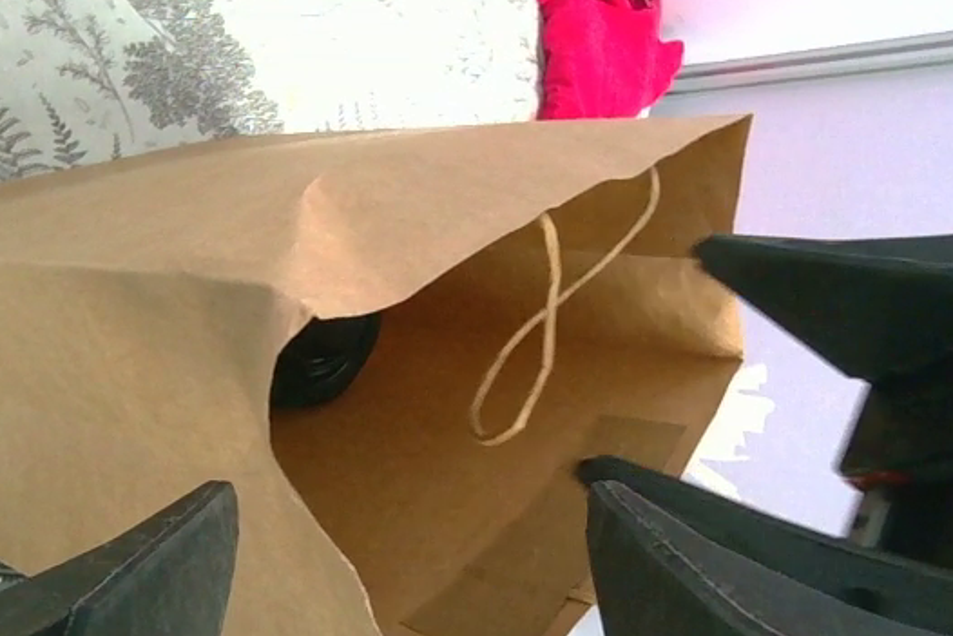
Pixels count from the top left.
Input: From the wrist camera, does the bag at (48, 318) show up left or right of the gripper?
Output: left
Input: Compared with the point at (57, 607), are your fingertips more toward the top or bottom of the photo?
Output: top
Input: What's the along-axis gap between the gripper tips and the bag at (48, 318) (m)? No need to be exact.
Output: 0.05
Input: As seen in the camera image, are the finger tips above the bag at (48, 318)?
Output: no
